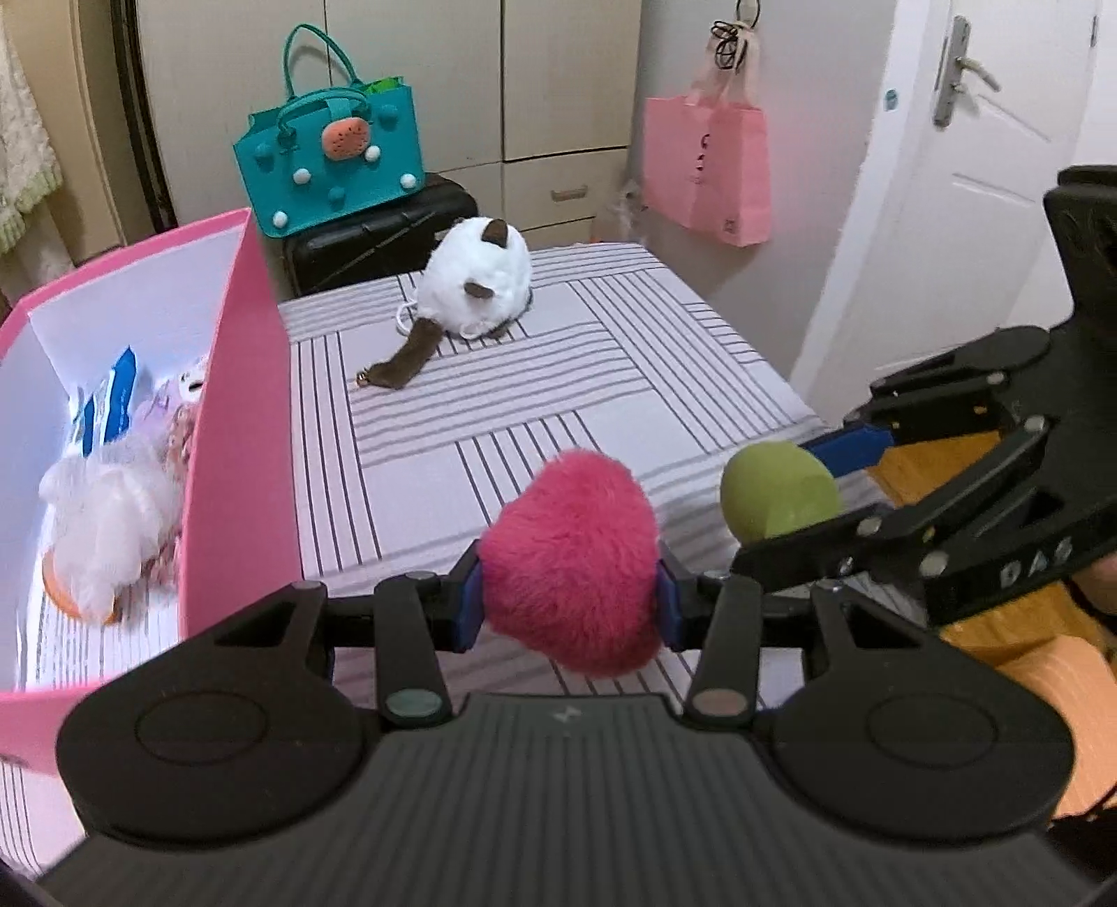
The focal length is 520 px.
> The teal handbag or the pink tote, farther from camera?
the pink tote
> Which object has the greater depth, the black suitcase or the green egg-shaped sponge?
the black suitcase
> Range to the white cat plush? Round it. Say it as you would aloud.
thirty-one centimetres
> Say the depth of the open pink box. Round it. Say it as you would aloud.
eighteen centimetres
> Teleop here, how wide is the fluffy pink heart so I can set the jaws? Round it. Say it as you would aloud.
five centimetres
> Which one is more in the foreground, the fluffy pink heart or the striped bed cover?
the fluffy pink heart
